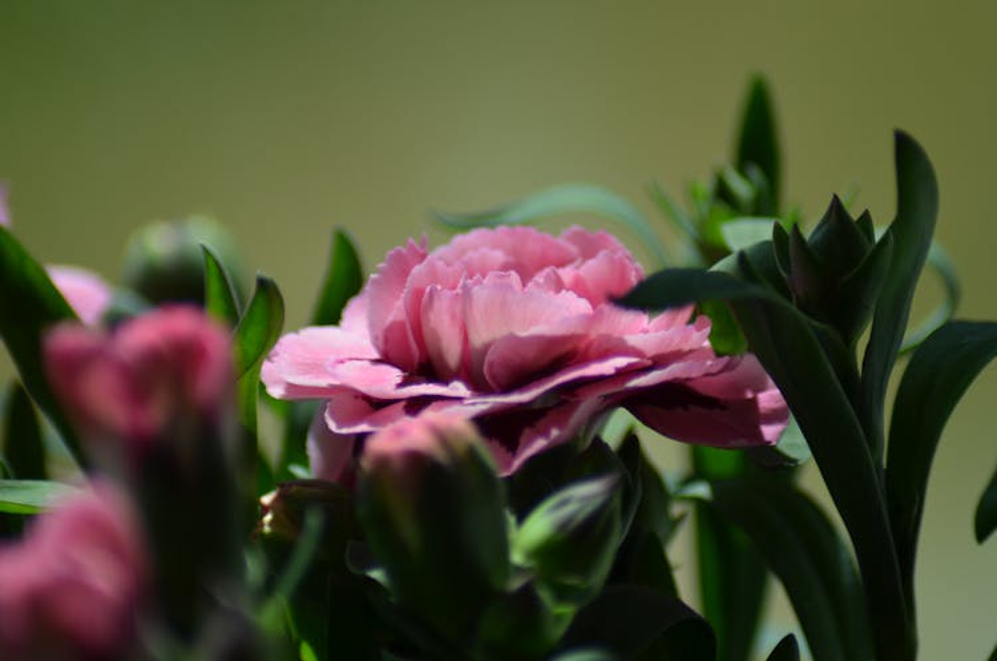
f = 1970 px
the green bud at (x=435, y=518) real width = 1.0 cm.
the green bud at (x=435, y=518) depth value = 14.4 cm.
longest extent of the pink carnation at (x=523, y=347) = 4.3 cm.
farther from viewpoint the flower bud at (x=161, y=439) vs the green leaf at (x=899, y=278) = The green leaf.
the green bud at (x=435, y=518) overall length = 1.7 cm.
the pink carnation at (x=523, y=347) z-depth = 17.2 cm.
